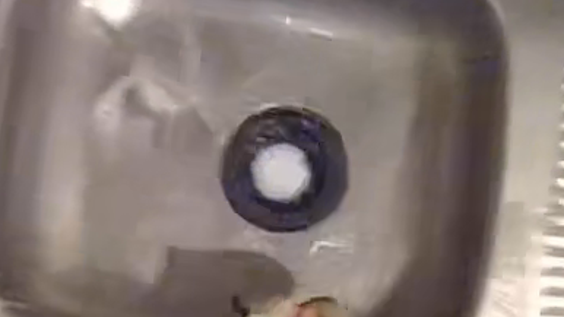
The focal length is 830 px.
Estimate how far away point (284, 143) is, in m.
0.710
